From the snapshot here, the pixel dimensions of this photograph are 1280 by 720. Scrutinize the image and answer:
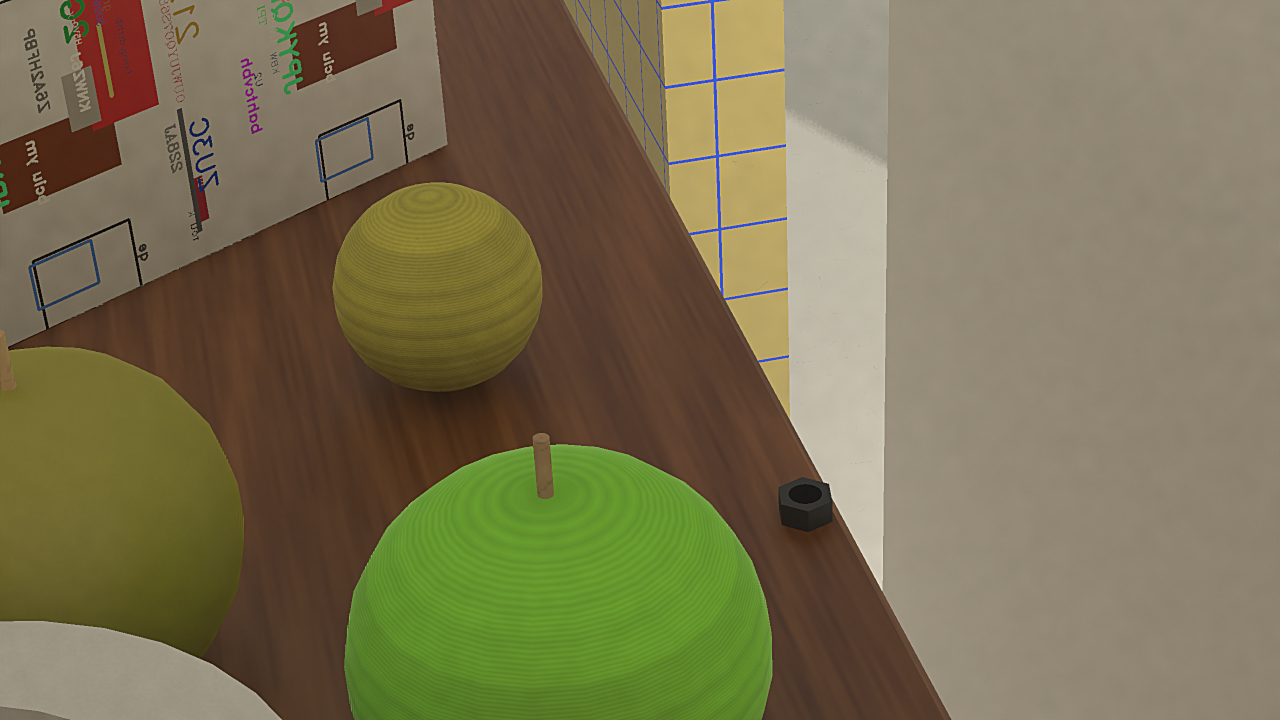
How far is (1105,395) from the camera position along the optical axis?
39.48 inches

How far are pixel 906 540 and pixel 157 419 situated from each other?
1.00 metres

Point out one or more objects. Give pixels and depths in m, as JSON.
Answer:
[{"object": "nut", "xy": [805, 504], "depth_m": 0.434}]

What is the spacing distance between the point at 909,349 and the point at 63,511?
94.7cm

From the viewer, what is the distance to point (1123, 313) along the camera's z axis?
967 mm

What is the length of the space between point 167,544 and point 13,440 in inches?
1.15

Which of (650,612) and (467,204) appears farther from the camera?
(467,204)

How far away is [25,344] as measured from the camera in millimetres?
505

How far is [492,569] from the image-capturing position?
0.34 m

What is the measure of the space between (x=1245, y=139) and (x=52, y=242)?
477 millimetres

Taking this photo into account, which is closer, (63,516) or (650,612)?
(650,612)

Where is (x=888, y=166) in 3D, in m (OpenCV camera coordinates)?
(0.135, -0.105, 1.259)

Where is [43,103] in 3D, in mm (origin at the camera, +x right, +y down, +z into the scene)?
(-125, -54, 487)

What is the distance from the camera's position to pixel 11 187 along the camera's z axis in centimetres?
48.9

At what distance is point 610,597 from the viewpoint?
1.089 feet

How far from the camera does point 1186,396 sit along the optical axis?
3.011ft

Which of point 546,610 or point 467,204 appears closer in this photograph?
point 546,610

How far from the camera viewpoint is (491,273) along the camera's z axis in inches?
18.02
